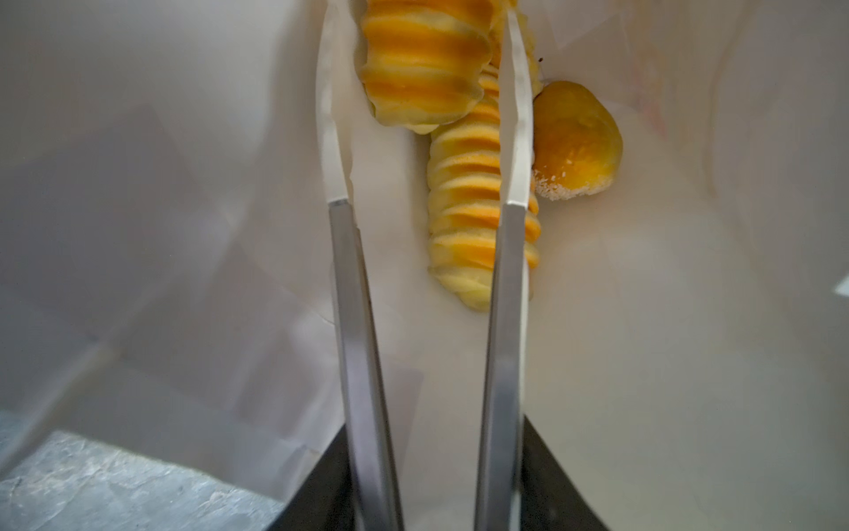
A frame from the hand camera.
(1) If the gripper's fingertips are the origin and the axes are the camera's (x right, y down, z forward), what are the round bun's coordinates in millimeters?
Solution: (85, -115, 78)
